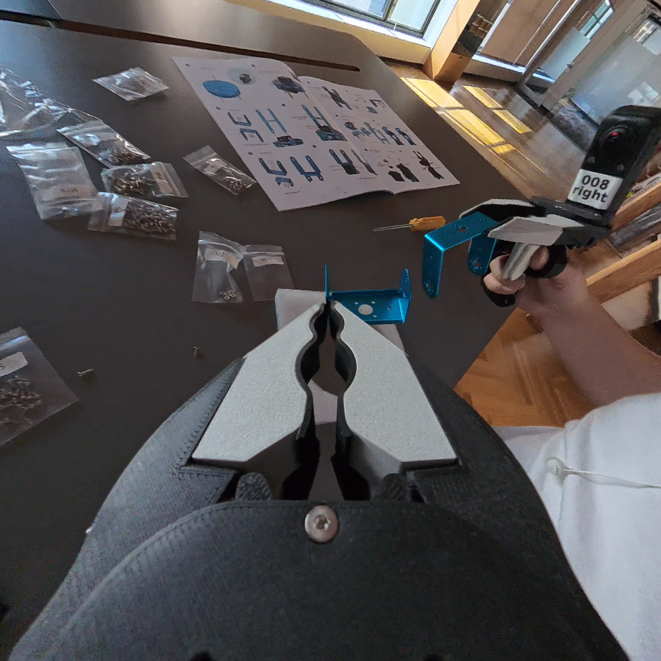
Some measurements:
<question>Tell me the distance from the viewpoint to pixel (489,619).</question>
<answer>That's 0.040 m.</answer>
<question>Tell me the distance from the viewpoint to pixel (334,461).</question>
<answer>That's 0.206 m.</answer>
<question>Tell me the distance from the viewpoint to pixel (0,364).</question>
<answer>That's 0.159 m.</answer>
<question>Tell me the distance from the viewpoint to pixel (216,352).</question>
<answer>That's 0.210 m.</answer>
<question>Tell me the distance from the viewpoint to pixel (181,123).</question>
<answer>That's 0.315 m.</answer>
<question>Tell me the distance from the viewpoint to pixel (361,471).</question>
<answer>That's 0.074 m.</answer>
